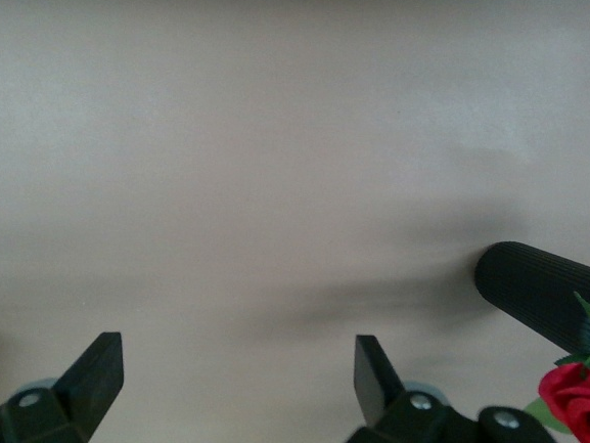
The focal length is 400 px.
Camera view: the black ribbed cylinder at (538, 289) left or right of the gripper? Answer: right
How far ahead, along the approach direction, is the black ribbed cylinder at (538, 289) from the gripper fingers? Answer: 0.258 m
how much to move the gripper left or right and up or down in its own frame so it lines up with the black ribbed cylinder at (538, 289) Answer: 0.310 m right / 0.070 m down
